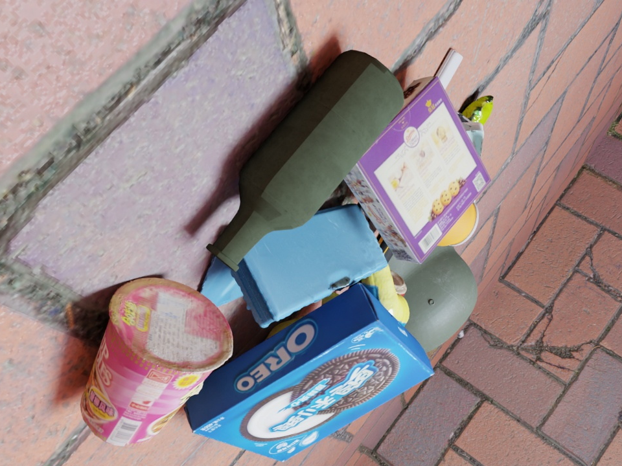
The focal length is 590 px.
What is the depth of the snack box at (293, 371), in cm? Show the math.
Edges: (195, 433), (389, 313)
Physical span ≈ 26.8 cm
Apparent span = sqrt((389 - 195)^2 + (433 - 313)^2) = 228 px
Distance from the camera = focal length * physical span / apparent span = 590 * 26.8 / 228 = 69.4 cm
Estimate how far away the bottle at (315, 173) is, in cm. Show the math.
Edges: (382, 64), (220, 261)
Physical span ≈ 21.4 cm
Apparent span = sqrt((382 - 220)^2 + (261 - 64)^2) = 255 px
Distance from the camera = focal length * physical span / apparent span = 590 * 21.4 / 255 = 49.5 cm
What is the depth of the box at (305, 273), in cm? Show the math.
Edges: (206, 297), (366, 218)
Physical span ≈ 19.0 cm
Apparent span = sqrt((366 - 206)^2 + (297 - 218)^2) = 178 px
Distance from the camera = focal length * physical span / apparent span = 590 * 19.0 / 178 = 63.0 cm
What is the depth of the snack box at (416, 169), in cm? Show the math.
Edges: (437, 78), (416, 262)
Physical span ≈ 20.1 cm
Apparent span = sqrt((437 - 416)^2 + (262 - 78)^2) = 185 px
Distance from the camera = focal length * physical span / apparent span = 590 * 20.1 / 185 = 64.1 cm
